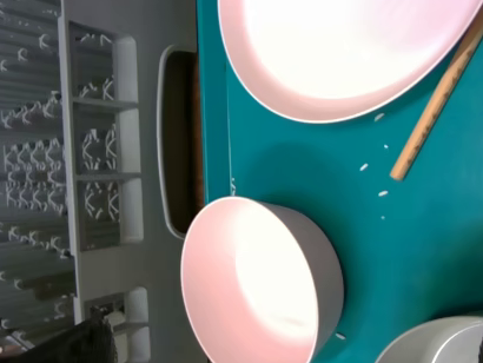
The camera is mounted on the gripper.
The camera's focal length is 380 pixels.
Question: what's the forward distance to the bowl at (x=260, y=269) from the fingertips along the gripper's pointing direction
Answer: It's 6.4 inches.

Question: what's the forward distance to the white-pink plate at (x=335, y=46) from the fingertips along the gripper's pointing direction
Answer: It's 7.0 inches.

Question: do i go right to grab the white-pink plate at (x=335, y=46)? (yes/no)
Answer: Yes.

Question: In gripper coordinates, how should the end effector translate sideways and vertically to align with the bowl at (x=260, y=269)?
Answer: Move the gripper 1.1 inches left and 3.7 inches down.

